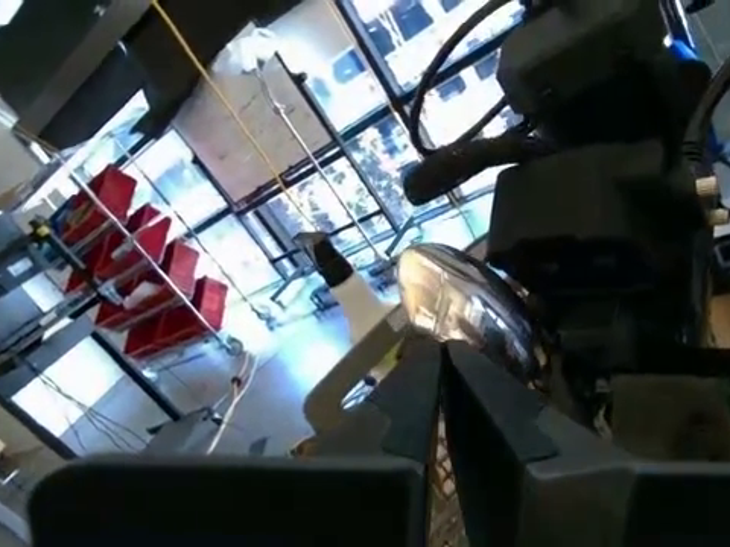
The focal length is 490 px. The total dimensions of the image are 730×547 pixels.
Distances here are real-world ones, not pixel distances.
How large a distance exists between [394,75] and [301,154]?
0.754m

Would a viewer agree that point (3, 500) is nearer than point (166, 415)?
Yes

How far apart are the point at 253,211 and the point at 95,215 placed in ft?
3.203

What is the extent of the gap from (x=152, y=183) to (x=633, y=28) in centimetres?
380.8

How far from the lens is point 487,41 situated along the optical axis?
2717mm

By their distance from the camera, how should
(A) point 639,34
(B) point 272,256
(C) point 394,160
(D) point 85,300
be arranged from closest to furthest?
(A) point 639,34 < (D) point 85,300 < (C) point 394,160 < (B) point 272,256

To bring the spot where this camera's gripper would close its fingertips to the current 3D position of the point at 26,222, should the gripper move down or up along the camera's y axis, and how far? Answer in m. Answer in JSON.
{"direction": "up", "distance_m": 0.244}

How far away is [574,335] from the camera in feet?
0.565

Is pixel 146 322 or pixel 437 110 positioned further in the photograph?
pixel 146 322

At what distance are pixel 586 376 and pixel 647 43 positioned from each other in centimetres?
11.9

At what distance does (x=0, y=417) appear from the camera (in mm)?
2369

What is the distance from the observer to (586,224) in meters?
0.144

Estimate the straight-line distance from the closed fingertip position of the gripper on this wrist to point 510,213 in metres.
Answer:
0.077

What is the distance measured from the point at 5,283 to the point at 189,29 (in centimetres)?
172.4

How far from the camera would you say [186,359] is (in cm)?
376.8

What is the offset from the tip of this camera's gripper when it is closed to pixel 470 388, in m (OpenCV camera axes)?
(0.000, -0.002, -0.030)

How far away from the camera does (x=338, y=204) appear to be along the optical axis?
3.359 meters

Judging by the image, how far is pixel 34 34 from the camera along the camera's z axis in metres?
3.233

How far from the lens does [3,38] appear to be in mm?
3298

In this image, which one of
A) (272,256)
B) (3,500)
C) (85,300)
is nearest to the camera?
(3,500)

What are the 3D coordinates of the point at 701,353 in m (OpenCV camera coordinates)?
(0.112, 0.026, 0.155)

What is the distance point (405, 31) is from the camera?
2784 mm

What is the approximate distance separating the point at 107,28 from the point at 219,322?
1.982m

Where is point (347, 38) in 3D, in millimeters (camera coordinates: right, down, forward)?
(-94, -1327, 2797)

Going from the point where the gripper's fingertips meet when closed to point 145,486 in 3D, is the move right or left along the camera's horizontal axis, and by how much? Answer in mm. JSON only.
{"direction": "left", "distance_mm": 33}

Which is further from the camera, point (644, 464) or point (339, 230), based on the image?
point (339, 230)

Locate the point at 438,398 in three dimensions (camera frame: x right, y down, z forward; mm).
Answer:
(12, 20, 78)
